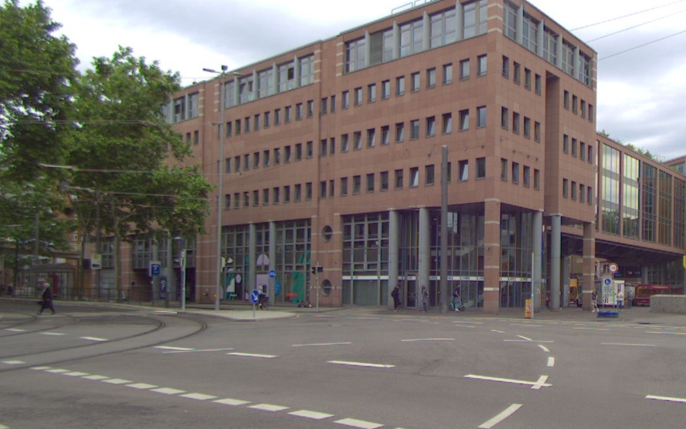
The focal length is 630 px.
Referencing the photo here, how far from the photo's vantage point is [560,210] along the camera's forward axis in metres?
45.1

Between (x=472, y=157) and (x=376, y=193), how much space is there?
847 cm

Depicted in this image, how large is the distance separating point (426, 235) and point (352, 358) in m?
32.9

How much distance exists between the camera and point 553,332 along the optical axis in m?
18.1

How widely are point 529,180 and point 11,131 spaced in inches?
1169

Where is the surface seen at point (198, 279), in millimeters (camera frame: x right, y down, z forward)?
(-13400, 6036, 62481)

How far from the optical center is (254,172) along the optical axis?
56942 millimetres

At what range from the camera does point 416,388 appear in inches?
323

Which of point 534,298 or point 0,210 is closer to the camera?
point 534,298

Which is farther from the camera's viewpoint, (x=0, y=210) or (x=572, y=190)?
(x=0, y=210)

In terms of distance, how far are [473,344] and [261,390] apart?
6.94 metres

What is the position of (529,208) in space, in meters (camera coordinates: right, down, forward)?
(12.95, -0.47, 42.89)

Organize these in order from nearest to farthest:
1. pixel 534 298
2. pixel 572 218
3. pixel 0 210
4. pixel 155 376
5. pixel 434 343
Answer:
1. pixel 155 376
2. pixel 434 343
3. pixel 534 298
4. pixel 572 218
5. pixel 0 210

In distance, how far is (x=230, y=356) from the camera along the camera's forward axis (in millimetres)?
11971

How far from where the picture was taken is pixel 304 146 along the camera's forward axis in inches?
2074

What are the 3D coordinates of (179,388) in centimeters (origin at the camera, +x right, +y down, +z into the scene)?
(-208, 218, 844)

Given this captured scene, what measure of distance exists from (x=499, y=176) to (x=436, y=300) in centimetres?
954

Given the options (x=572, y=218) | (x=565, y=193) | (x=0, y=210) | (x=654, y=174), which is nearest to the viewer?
(x=565, y=193)

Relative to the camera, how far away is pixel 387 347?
13.5 metres

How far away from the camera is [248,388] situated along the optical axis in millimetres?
8299

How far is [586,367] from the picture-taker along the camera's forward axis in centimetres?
1058

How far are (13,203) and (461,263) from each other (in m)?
42.9

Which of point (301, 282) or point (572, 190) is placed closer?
point (572, 190)
